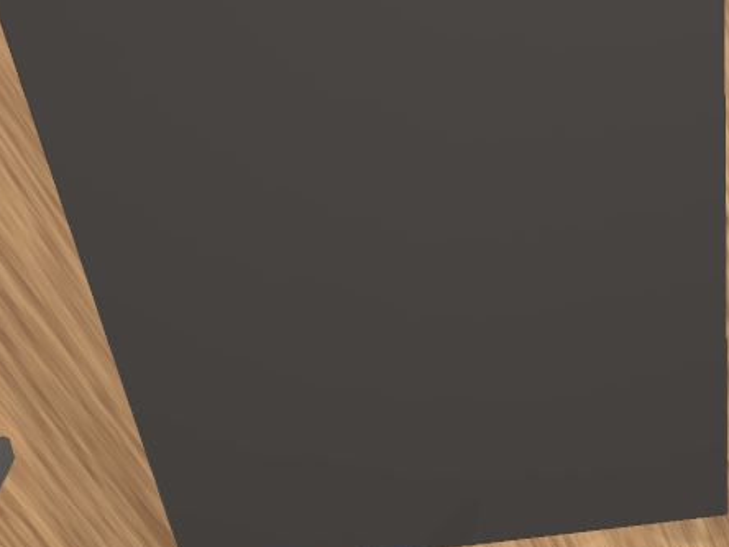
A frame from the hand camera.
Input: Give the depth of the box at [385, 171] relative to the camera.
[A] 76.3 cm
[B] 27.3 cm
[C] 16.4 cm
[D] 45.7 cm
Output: [C]
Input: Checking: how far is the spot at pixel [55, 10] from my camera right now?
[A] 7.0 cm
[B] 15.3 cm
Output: [B]
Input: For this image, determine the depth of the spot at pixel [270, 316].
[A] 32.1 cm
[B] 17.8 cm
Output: [B]
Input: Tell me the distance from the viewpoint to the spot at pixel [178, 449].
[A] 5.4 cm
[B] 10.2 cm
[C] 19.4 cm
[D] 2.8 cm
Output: [C]
